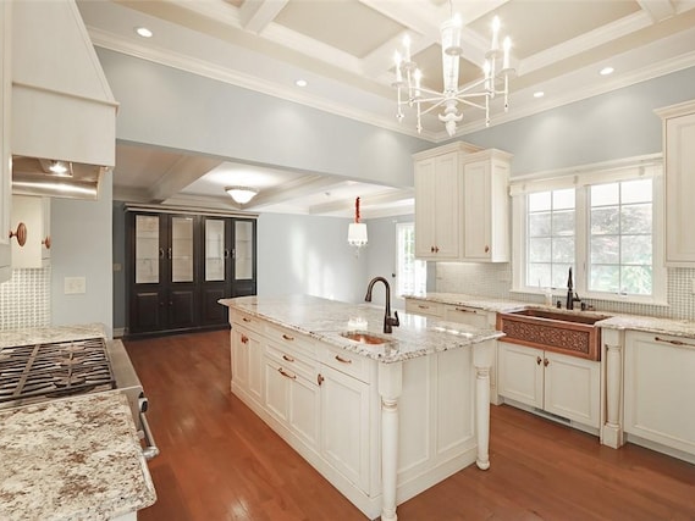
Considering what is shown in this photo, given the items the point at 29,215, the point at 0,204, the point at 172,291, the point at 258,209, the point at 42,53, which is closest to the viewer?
the point at 0,204

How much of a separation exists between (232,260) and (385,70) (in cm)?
497

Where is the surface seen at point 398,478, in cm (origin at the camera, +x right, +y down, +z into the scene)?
(28, 118, 203)

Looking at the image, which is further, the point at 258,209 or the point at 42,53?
the point at 258,209

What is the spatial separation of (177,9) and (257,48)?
55cm

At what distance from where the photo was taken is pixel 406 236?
848cm

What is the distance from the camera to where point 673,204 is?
2498mm

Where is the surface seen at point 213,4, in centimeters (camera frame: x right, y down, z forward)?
(-79, -151, 225)

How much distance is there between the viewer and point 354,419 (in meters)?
2.04

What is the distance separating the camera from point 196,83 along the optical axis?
283cm

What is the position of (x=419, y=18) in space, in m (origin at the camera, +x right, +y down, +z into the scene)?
(0.45, -1.51, 2.35)

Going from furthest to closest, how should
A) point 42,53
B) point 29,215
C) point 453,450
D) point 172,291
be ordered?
point 172,291 > point 453,450 > point 29,215 > point 42,53

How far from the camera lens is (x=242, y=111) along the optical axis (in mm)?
3041

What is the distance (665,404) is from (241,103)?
3.70 metres

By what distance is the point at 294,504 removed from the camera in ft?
6.82

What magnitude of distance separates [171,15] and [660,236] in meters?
3.72

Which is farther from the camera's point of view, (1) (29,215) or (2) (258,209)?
(2) (258,209)

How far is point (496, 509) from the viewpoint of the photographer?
199 centimetres

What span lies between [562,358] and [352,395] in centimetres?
183

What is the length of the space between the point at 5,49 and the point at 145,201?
6578 mm

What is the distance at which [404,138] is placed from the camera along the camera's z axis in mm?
4148

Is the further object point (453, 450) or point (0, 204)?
point (453, 450)

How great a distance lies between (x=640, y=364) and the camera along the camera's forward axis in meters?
2.50
